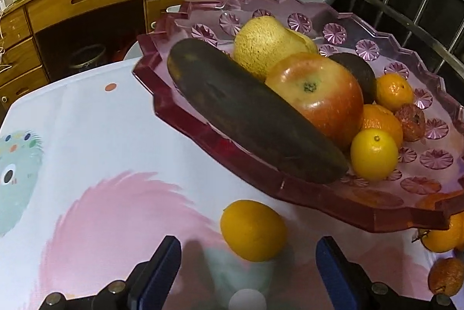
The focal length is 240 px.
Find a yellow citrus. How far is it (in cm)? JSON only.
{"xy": [254, 230], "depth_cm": 11.4}
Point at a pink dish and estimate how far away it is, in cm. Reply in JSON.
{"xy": [438, 164], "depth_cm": 13.0}
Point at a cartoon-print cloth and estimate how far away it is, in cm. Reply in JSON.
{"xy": [87, 180], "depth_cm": 14.3}
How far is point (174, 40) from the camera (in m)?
0.146
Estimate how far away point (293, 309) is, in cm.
11.8
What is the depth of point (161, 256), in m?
0.092
